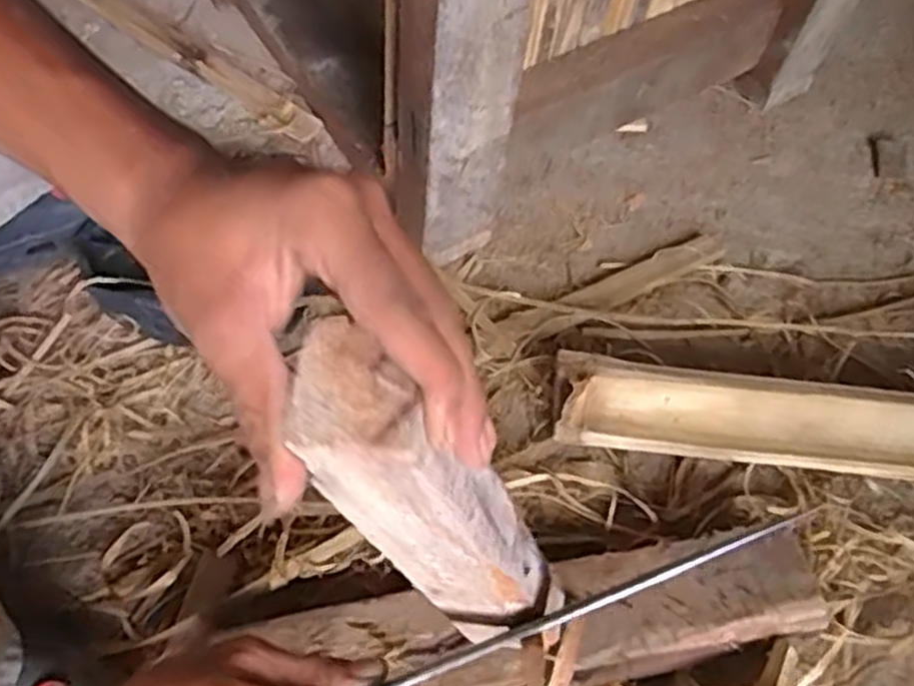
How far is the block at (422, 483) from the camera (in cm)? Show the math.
Edge pixels: (300, 344), (545, 608)
Actual size ≈ 14.2 cm
Size in pixels = √((545 - 300)² + (608 - 344)²) = 360 px
Focal length ≈ 800 px
Depth = focal length · actual size / size in pixels = 800 · 14.2 / 360 = 31.6 cm
